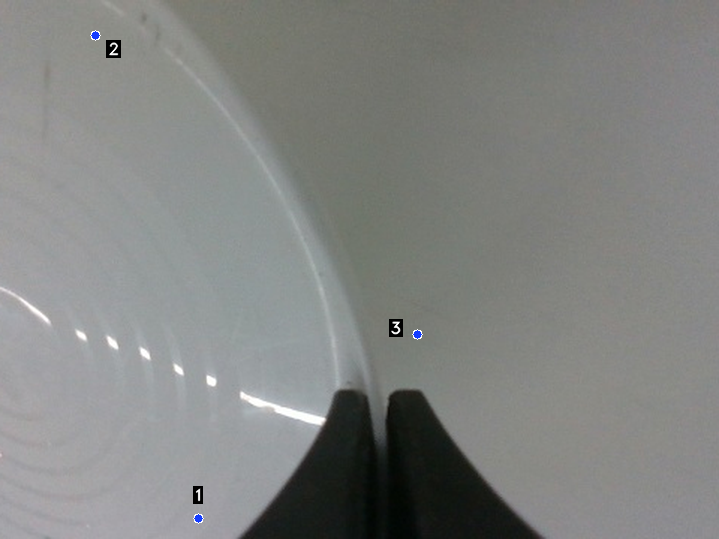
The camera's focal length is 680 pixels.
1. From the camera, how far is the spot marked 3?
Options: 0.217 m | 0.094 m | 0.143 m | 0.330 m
0.217 m
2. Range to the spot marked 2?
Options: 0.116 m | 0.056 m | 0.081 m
0.116 m
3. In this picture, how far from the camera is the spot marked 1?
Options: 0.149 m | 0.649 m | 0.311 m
0.149 m
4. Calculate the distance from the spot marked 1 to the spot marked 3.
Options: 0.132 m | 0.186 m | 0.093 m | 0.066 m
0.093 m
